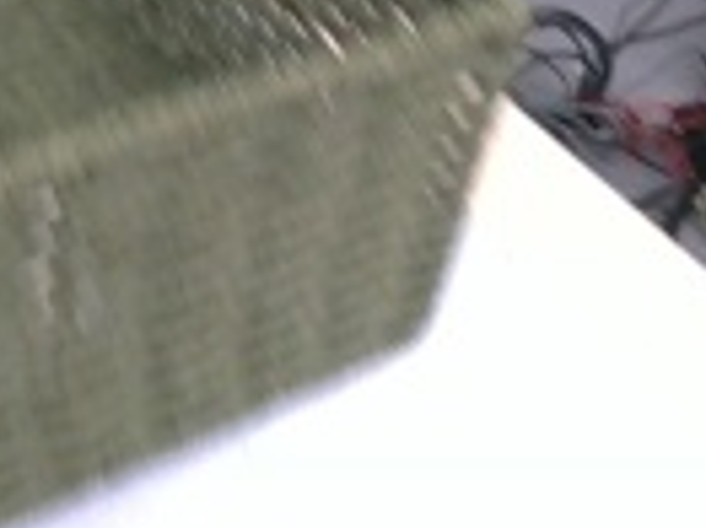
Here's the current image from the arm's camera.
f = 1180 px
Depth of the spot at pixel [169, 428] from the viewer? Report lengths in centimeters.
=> 30.5 cm, roughly.
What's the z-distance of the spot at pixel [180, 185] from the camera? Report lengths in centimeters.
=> Somewhere near 24.0 cm.
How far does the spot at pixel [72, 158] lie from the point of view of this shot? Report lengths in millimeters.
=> 217 mm, roughly.
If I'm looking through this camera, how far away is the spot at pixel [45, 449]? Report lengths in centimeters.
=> Depth: 27.7 cm.
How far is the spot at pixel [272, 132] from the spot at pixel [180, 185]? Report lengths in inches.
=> It comes to 0.9 in.
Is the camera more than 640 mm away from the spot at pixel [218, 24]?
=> no
